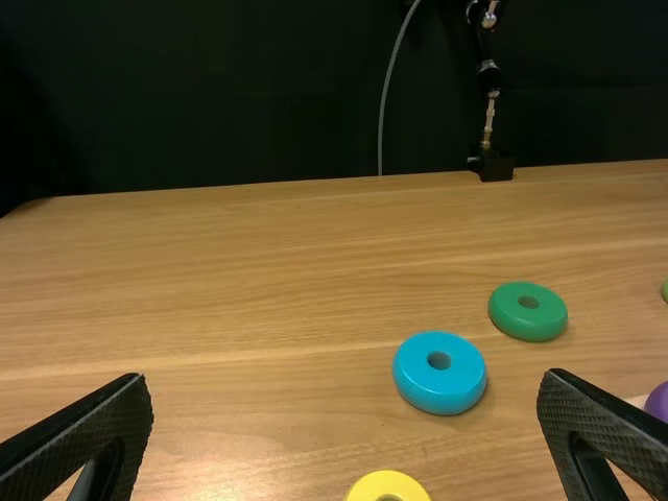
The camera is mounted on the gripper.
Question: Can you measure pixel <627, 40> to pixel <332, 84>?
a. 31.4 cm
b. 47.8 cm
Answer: b

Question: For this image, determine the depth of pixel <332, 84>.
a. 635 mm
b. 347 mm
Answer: a

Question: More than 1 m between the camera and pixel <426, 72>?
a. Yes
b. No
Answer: b

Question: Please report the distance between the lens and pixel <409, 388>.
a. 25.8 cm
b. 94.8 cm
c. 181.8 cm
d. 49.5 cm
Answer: a

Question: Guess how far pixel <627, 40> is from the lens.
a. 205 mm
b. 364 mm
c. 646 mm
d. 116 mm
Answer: c

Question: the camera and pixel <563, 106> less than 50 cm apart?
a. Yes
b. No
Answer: b

